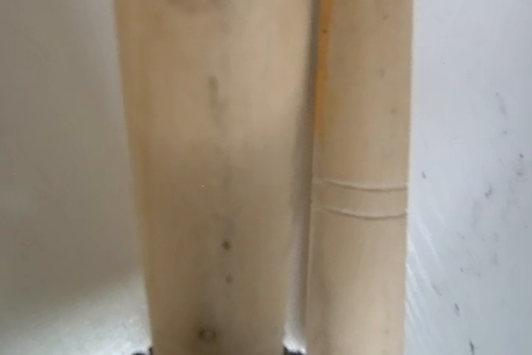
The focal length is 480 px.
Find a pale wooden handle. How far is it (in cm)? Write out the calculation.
Location: (356, 265)
Endpoints: (314, 118), (408, 121)
Apparent size = √((408 - 314)² + (121 - 118)²) = 94 px
Actual size ≈ 2.2 cm
Depth = focal length · actual size / apparent size = 480 · 2.2 / 94 = 11.2 cm
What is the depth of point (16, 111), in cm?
11.0
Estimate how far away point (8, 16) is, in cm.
10.8
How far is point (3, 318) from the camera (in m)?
0.113
